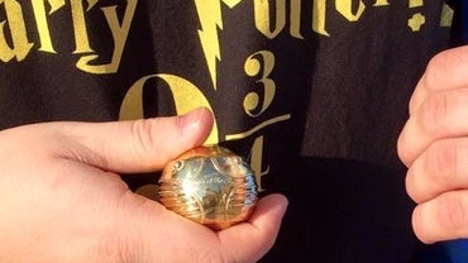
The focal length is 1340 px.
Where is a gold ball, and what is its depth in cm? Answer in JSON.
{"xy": [209, 186], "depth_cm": 47.7}
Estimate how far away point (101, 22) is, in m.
0.519
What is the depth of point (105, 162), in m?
0.484
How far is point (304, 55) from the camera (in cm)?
55.6
